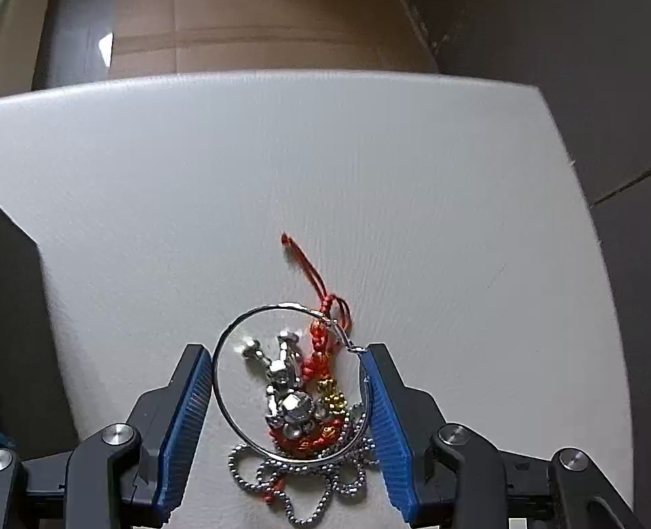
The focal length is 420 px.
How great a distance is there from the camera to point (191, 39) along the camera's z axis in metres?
0.69

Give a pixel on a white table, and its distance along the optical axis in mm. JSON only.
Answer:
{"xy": [280, 168], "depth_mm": 178}

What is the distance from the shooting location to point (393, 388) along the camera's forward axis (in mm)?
97

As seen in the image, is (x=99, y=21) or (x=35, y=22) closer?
(x=35, y=22)

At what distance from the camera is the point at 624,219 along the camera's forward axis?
0.49 meters

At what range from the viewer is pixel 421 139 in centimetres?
20.3

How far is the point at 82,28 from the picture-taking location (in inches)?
24.80

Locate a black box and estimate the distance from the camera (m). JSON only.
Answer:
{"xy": [7, 290], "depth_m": 0.099}

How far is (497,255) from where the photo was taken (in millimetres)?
198

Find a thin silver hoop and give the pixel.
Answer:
(215, 378)

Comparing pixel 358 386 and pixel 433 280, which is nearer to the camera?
pixel 358 386

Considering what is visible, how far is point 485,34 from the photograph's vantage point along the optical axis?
2.205ft

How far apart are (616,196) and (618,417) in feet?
1.43

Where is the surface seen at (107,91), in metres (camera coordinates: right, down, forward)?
(-0.100, -0.081, 0.164)

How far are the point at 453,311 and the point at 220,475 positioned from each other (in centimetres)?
12.1

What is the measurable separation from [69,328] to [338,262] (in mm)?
112

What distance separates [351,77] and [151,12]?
0.72 metres

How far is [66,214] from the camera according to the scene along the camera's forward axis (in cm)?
14.6

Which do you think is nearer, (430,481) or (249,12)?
(430,481)

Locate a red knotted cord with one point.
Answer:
[323, 358]

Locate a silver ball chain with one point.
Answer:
(307,494)

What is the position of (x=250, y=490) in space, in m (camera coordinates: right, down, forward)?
(-0.027, 0.087, 0.142)
